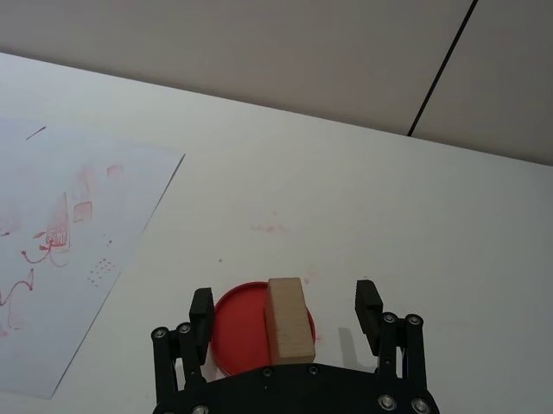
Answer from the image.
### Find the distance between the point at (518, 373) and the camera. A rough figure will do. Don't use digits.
Twenty-three centimetres

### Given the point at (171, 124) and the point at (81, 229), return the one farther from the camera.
The point at (171, 124)

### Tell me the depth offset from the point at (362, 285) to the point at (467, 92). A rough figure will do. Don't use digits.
Seventeen centimetres

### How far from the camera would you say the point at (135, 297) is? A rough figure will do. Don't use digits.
Twenty-three centimetres

